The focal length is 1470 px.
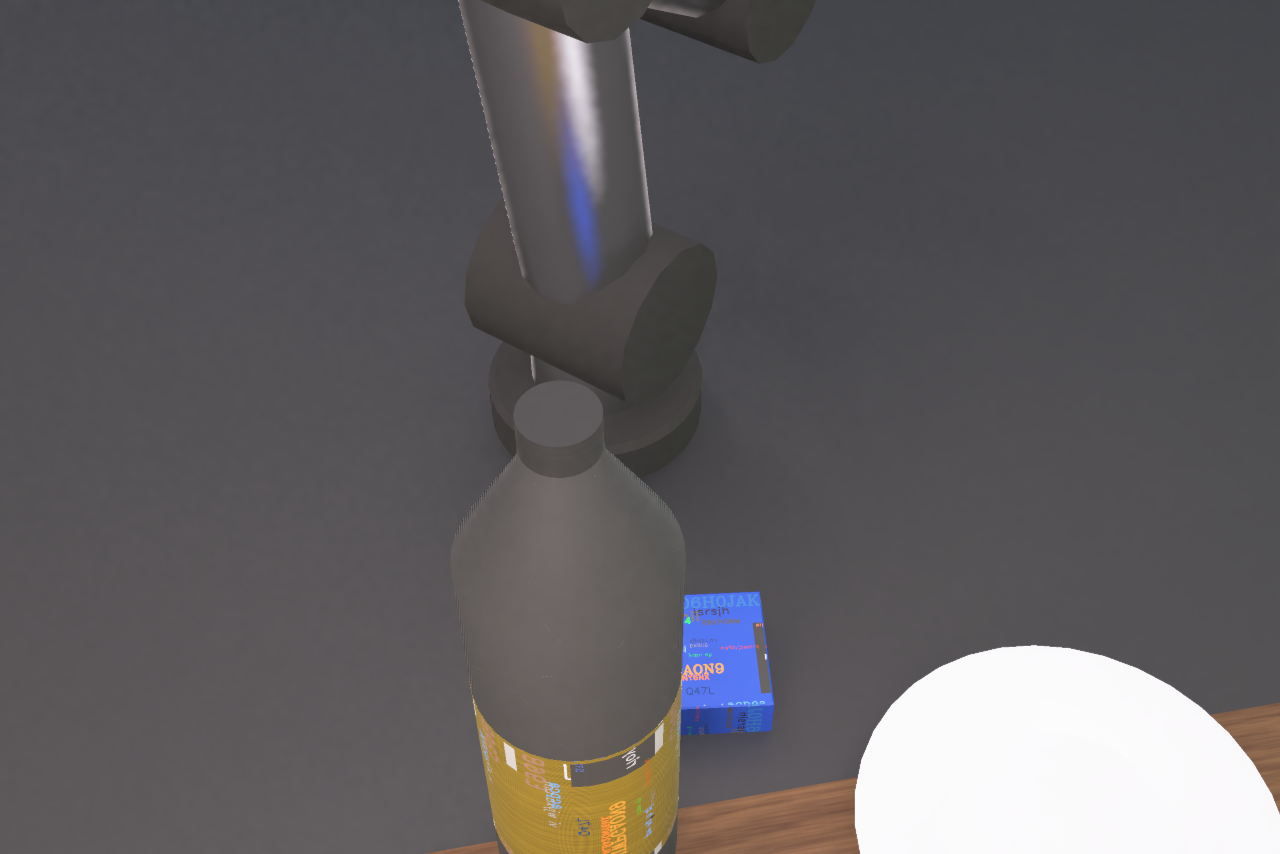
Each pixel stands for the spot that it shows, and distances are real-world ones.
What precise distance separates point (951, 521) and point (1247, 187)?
394mm

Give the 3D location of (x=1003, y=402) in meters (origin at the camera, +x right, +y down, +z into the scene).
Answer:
(0.226, -0.015, 0.917)

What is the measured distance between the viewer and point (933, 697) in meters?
0.761

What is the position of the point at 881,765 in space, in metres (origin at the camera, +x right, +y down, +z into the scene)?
(0.120, 0.169, 0.735)

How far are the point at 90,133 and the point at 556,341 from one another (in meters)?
0.501

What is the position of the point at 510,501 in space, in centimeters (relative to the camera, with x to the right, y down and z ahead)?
(-4.5, 2.6, 51.2)

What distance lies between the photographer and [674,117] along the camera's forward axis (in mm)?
1111

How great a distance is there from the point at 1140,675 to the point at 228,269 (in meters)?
0.635

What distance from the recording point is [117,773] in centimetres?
75.1

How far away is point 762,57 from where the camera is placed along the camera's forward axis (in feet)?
2.882

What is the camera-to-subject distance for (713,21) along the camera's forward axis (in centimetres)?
85.5

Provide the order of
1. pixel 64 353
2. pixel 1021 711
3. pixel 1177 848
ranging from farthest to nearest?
1. pixel 64 353
2. pixel 1021 711
3. pixel 1177 848

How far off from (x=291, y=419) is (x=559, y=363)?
0.195 metres

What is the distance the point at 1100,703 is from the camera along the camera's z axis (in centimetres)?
76.1

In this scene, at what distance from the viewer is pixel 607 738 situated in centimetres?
57.1

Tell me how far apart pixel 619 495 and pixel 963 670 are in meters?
0.327

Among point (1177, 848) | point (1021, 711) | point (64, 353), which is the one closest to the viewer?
point (1177, 848)

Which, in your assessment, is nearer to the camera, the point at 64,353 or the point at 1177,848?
the point at 1177,848

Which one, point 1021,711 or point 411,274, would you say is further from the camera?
point 411,274

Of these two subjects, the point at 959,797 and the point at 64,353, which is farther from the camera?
the point at 64,353

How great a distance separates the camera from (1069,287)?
38.81 inches

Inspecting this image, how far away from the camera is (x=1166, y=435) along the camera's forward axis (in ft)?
2.947

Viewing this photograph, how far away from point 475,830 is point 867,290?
45.2cm
